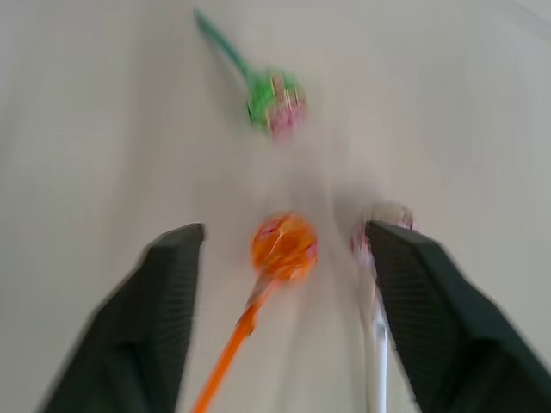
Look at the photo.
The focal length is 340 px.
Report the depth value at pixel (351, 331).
About 0.131 m

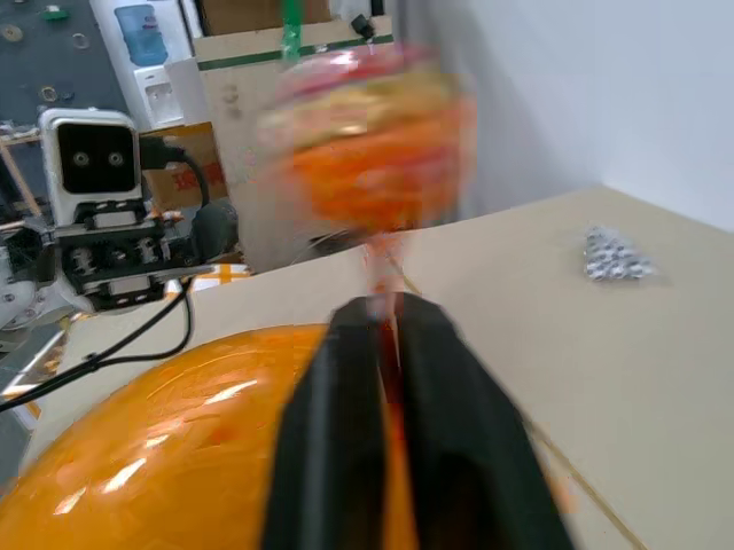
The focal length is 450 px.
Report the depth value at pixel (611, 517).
About 0.278 m

